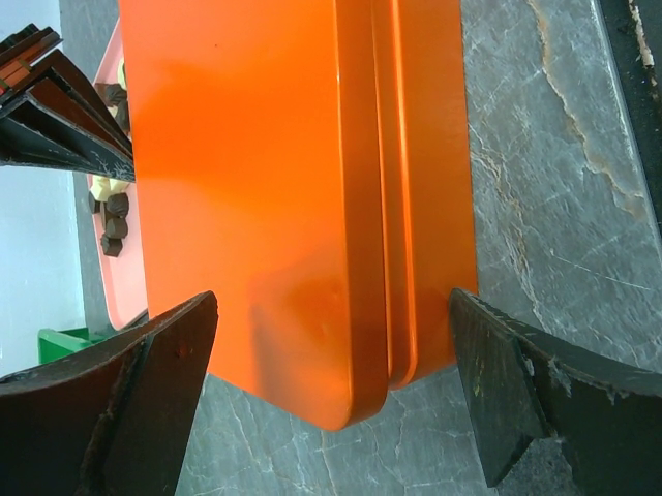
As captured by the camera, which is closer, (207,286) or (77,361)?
(77,361)

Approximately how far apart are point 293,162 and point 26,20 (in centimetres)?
81.2

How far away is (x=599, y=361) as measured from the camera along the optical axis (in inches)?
3.27

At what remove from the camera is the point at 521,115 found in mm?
157

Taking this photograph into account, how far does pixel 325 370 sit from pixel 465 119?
11.5 cm

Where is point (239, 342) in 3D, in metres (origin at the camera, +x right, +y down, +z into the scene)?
(-0.044, 0.042, 0.182)

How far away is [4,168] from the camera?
2.006ft

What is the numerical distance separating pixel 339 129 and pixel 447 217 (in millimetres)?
57

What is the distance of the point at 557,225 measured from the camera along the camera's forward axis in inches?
5.90

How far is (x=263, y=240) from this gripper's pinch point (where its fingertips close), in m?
0.038

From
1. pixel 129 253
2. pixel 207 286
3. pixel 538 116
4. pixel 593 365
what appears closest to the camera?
pixel 593 365

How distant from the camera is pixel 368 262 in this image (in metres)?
0.132

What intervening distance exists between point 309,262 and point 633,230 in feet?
0.358

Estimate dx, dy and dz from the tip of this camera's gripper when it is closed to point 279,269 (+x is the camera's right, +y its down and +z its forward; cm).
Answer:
(-2.0, -1.1, 0.6)

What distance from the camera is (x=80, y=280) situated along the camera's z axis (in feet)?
2.101

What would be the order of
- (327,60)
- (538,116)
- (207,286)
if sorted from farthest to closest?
(207,286), (538,116), (327,60)

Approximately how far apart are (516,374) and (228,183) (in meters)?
0.136

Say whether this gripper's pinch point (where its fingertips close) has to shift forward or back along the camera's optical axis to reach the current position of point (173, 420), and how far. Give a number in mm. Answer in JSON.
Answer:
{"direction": "back", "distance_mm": 40}

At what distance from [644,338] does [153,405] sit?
0.151m

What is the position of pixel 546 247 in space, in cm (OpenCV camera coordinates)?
(7.9, -0.1, 15.3)

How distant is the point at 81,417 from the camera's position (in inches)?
2.76

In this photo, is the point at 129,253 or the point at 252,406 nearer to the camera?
the point at 252,406

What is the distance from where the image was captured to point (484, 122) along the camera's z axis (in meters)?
0.168

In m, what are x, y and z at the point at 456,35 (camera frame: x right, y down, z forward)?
(0.049, -0.088, 0.165)

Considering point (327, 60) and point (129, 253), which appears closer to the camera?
point (327, 60)

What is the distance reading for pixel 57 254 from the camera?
2.086ft

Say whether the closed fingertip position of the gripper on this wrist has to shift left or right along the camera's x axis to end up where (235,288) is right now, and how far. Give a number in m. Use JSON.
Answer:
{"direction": "left", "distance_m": 0.044}
